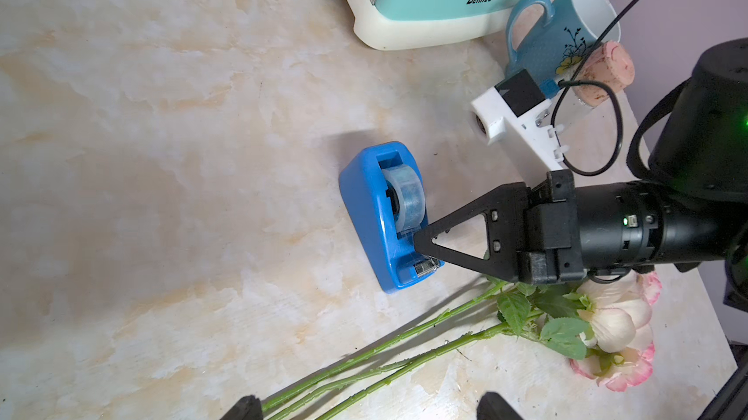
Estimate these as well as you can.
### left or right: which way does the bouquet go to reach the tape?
left

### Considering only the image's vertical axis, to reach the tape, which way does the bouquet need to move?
up

